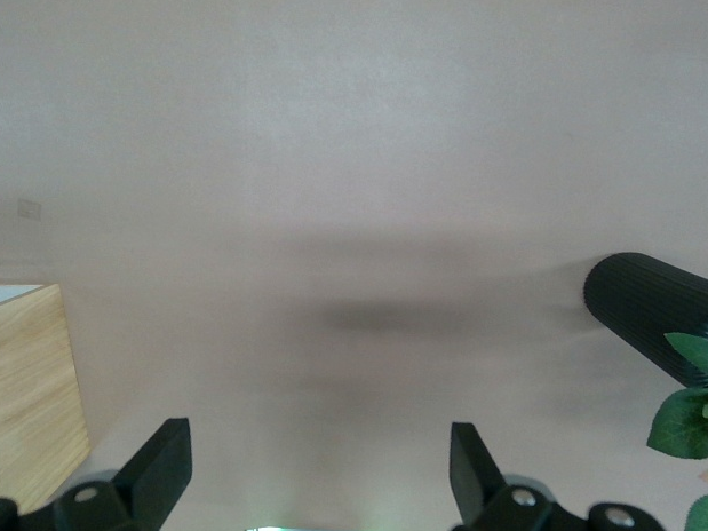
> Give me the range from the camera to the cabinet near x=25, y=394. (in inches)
20.5
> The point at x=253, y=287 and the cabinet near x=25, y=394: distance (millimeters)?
294
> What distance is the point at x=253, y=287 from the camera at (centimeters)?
56.2
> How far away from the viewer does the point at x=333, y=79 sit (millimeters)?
496
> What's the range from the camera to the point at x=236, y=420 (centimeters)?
61.2
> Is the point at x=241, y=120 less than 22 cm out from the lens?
no
